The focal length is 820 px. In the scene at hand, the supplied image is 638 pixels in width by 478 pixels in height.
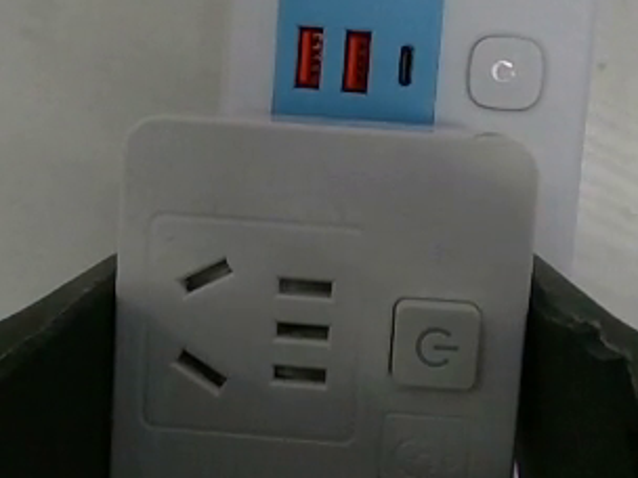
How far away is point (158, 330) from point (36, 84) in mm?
109

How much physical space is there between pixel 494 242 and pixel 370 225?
1.7cm

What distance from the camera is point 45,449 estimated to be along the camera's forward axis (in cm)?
10.2

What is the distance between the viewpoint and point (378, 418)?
4.66 inches

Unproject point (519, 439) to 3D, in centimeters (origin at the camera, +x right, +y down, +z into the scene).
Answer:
(3.1, 3.1, 12.7)

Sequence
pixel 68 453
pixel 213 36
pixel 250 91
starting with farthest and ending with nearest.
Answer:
pixel 213 36 → pixel 250 91 → pixel 68 453

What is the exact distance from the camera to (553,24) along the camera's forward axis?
168 millimetres

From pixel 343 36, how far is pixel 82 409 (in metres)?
0.09

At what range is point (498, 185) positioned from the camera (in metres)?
0.11

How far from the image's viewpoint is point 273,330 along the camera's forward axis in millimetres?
118

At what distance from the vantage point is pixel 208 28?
0.653 ft

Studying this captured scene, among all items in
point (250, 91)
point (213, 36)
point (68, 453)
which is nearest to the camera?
point (68, 453)

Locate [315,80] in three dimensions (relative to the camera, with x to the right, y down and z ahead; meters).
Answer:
(-0.001, -0.033, 0.169)

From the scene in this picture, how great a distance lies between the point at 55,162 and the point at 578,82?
0.13 m

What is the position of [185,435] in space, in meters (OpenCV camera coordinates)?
(-0.019, 0.028, 0.121)

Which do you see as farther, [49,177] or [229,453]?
[49,177]

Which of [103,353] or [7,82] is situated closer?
[103,353]

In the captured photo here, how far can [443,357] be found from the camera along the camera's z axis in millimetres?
116

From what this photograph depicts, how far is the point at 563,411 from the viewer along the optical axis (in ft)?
0.34

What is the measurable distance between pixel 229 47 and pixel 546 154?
71 millimetres

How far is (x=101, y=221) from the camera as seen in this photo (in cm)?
20.8

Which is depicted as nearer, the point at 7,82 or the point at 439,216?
the point at 439,216
